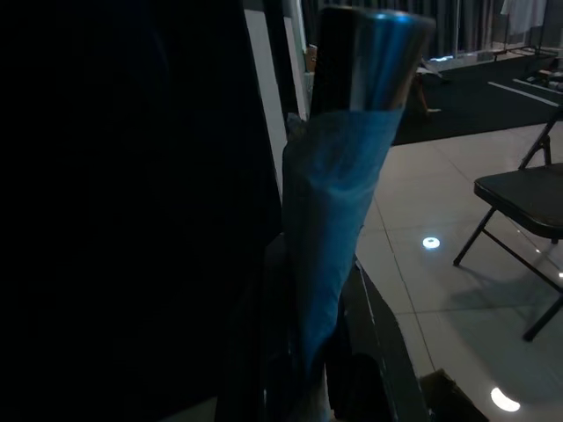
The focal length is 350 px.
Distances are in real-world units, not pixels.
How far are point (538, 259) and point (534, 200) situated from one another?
369 mm

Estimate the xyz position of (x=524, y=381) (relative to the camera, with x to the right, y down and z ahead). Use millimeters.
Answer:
(645, 450, 904)

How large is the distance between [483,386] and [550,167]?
74.4cm

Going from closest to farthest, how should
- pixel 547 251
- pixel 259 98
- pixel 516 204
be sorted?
pixel 259 98, pixel 516 204, pixel 547 251

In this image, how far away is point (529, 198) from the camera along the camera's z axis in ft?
3.314

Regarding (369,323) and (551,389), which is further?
(551,389)

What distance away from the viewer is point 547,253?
1.251 meters

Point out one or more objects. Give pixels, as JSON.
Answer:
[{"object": "blue-wrapped broom handle", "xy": [339, 219]}]

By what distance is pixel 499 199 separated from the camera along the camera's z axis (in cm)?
104.2

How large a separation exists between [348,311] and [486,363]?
1134 millimetres

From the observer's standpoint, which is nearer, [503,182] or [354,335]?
[354,335]

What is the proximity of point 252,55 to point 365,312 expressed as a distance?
0.746 metres

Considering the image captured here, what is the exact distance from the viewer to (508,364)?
0.949 m

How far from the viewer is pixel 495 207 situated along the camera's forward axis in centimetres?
105.9

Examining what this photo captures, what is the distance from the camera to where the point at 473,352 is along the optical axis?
1.001 metres

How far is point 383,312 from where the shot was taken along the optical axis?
2.96 inches

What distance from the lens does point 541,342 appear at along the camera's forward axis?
38.50 inches

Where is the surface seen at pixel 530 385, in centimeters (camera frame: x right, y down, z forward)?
(65.3, 45.5, 89.6)
